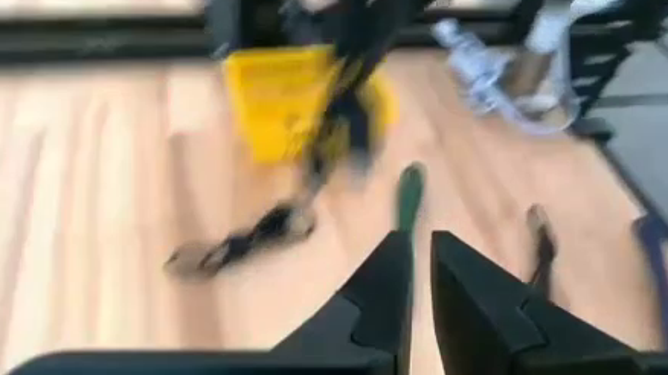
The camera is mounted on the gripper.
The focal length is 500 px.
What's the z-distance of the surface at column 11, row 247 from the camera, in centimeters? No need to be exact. The z-distance from the camera to the surface at column 11, row 247 is 41 cm.
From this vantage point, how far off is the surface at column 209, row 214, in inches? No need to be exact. In this image, the depth of the surface at column 209, row 214 is roughly 18 in.
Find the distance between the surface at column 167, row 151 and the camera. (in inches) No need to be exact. The depth of the surface at column 167, row 151 is 19 in.
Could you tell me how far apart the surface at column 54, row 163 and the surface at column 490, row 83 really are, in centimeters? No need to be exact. The distance of the surface at column 54, row 163 from the surface at column 490, row 83 is about 46 cm.
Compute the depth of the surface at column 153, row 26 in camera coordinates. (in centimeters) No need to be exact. The surface at column 153, row 26 has a depth from the camera of 60 cm.
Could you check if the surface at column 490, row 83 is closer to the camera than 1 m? Yes.
